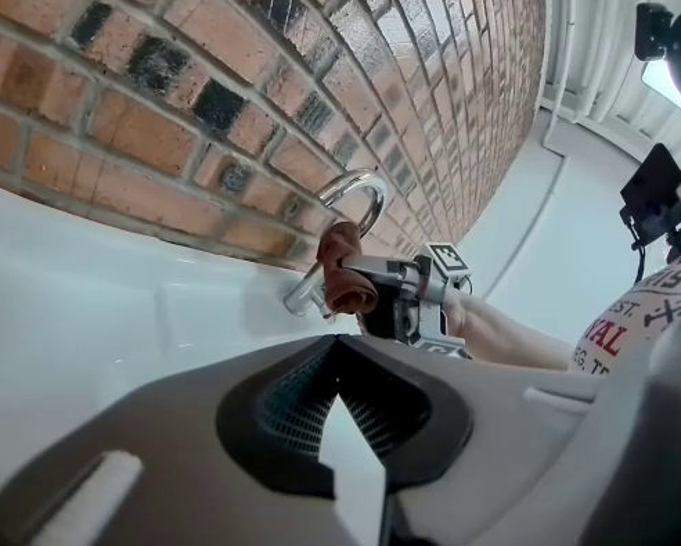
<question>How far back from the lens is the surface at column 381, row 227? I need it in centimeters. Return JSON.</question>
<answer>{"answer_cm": 51.7}</answer>
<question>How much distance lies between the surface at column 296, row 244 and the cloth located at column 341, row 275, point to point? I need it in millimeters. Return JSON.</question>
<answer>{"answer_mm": 133}</answer>
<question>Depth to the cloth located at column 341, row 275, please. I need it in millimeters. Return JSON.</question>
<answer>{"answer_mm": 269}</answer>
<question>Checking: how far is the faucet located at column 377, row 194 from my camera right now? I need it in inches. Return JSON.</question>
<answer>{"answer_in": 10.8}</answer>
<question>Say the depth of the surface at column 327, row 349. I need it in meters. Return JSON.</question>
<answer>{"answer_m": 0.101}</answer>
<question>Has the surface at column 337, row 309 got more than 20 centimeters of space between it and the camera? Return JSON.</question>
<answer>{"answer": true}</answer>
